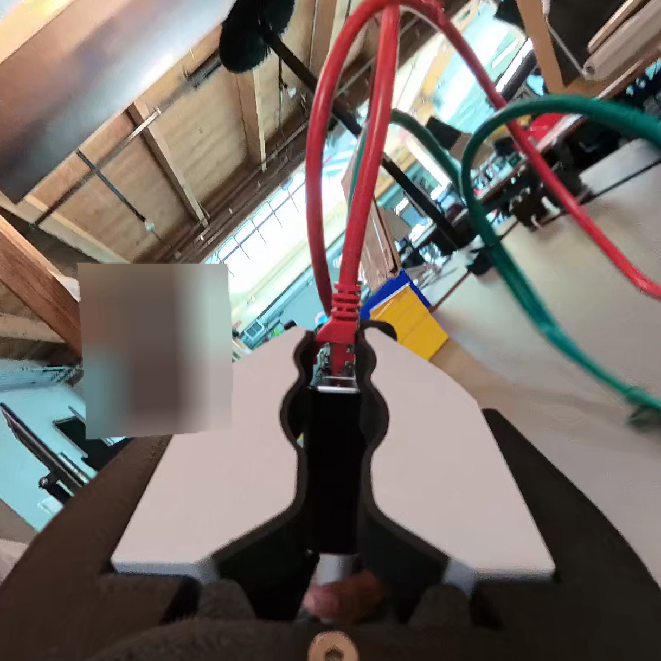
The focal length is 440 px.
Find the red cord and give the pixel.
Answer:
(322, 119)

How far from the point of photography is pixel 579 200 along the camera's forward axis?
0.686m

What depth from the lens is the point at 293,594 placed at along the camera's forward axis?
19.1 centimetres

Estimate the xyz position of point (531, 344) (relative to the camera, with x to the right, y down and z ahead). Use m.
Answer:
(0.190, 0.017, 0.408)

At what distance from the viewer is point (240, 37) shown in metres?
1.812

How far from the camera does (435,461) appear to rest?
0.081m

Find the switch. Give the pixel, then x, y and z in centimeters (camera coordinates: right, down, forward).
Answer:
(331, 457), at (0.1, 4.0, 13.1)

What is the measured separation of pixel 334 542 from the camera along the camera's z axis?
12.8 centimetres

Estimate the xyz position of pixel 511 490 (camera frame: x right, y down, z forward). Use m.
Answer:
(0.032, 0.029, 0.075)

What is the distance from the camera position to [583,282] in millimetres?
424

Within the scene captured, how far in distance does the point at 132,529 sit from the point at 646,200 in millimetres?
569

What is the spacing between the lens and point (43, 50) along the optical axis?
2.303 m

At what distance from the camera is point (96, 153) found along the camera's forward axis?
163.46 inches
